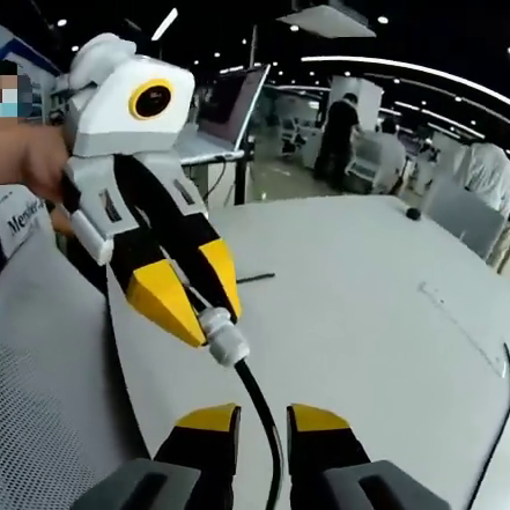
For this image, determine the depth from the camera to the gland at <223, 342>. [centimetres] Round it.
Around 12 cm.
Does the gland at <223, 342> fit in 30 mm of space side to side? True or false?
True.
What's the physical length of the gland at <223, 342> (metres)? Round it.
Maybe 0.03 m.
